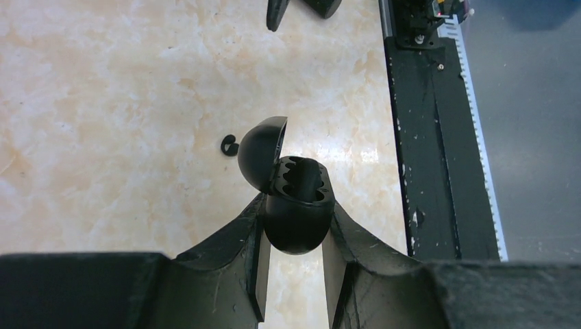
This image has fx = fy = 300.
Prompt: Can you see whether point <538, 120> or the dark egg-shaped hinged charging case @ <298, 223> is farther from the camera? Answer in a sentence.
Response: Between point <538, 120> and the dark egg-shaped hinged charging case @ <298, 223>, the one lying at greater depth is point <538, 120>.

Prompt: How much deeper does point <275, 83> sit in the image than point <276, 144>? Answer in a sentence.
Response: Point <275, 83> is more remote from the camera than point <276, 144> by 28.4 centimeters.

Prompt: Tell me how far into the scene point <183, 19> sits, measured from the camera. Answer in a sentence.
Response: The picture puts point <183, 19> at a depth of 40.5 centimeters.

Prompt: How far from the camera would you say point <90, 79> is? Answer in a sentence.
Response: The camera is separated from point <90, 79> by 36.1 centimeters.

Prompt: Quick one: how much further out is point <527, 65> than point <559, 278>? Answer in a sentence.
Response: The extra depth of point <527, 65> over point <559, 278> is 43.8 centimeters.

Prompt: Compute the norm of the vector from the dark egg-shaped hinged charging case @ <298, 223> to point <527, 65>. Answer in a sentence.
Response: The vector from the dark egg-shaped hinged charging case @ <298, 223> to point <527, 65> has a length of 55.7 centimeters.

